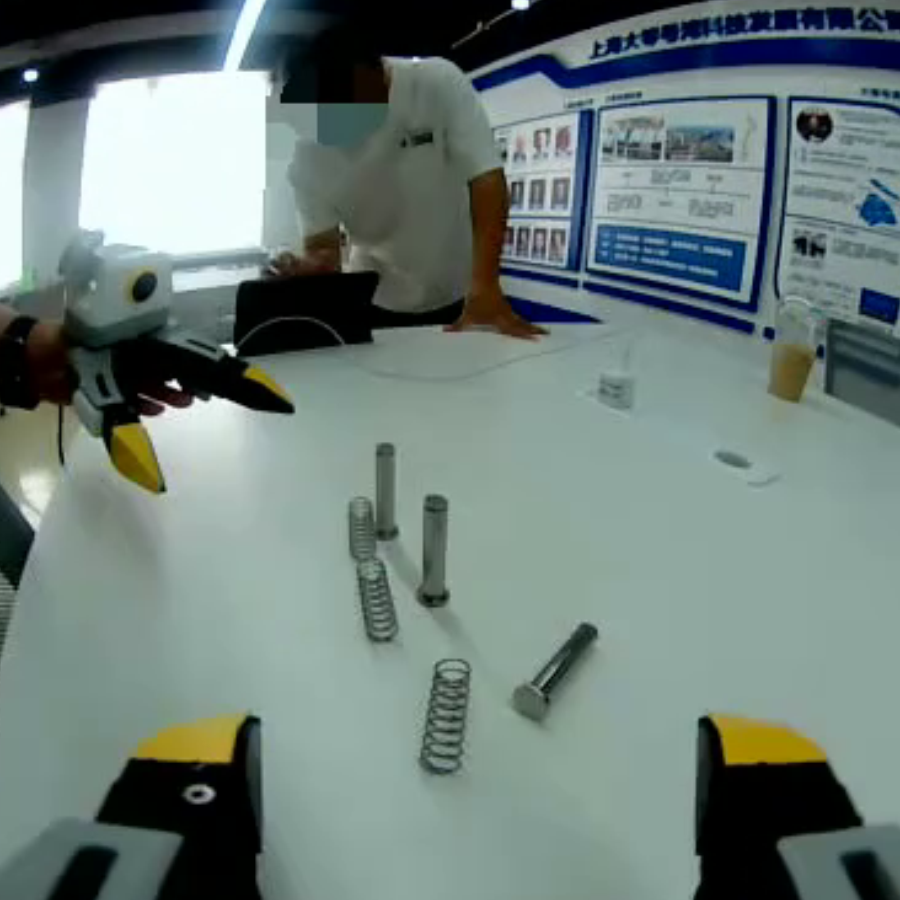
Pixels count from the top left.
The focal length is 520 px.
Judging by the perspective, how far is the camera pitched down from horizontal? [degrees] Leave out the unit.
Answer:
23
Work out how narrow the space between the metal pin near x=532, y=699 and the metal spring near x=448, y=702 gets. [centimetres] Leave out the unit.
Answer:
1.8
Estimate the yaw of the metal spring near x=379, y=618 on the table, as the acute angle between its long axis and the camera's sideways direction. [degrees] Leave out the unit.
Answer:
77
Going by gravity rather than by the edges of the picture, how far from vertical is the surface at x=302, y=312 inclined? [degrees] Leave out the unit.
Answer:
5
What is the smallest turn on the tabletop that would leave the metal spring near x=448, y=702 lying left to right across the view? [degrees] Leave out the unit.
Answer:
84
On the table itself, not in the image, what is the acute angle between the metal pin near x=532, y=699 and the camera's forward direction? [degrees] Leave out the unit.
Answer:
41
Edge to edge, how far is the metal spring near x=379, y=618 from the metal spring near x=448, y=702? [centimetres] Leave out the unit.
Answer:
2.9
